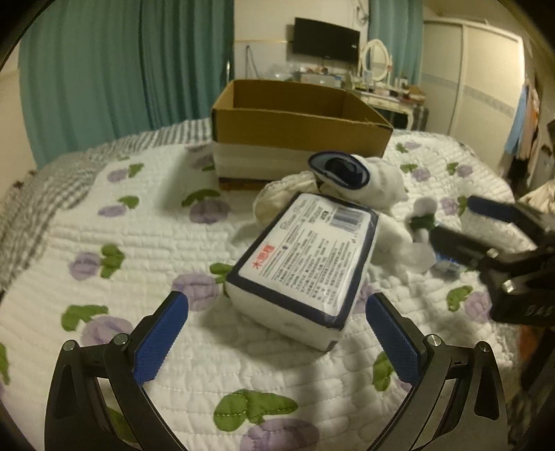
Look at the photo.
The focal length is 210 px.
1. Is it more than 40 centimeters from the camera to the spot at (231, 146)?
no
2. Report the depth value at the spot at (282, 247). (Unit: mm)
142 millimeters
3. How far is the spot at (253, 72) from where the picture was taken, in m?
1.611 meters
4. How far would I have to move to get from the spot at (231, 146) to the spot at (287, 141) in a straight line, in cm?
6.1 centimeters
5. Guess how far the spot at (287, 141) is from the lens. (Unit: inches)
8.4 inches
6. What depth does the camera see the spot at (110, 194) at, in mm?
249 millimeters
